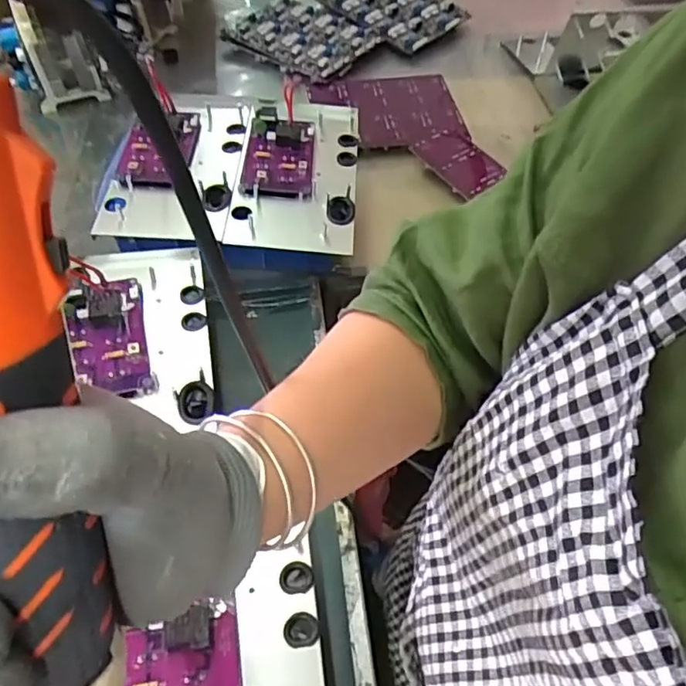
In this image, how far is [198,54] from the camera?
1048 mm

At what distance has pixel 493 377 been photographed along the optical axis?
1.004 ft

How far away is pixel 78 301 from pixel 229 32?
2.264 feet

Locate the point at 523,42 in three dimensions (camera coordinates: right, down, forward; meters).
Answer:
(0.321, -0.533, 1.048)

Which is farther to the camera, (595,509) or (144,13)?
(144,13)

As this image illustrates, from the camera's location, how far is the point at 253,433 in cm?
23.8

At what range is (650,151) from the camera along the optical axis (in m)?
0.194

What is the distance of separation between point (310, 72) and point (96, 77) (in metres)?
0.341

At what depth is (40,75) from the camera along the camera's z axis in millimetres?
889

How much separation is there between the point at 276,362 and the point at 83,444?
0.547 metres

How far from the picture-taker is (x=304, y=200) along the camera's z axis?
2.322ft

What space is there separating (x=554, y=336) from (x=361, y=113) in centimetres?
80.1

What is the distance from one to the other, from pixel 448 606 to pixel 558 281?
0.192 metres

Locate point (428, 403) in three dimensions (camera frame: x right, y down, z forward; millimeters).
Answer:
(44, 32, 307)

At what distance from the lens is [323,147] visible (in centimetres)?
76.3

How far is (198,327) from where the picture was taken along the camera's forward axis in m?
0.608

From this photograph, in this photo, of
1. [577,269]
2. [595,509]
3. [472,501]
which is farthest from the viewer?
[472,501]

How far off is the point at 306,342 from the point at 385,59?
609 mm

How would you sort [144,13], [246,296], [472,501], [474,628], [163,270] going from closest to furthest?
[472,501] < [474,628] < [163,270] < [246,296] < [144,13]

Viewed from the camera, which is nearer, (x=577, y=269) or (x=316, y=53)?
(x=577, y=269)

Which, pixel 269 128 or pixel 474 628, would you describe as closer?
pixel 474 628

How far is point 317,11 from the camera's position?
109.0cm

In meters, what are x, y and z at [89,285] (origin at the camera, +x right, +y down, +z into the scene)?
(-0.251, -0.057, 0.585)
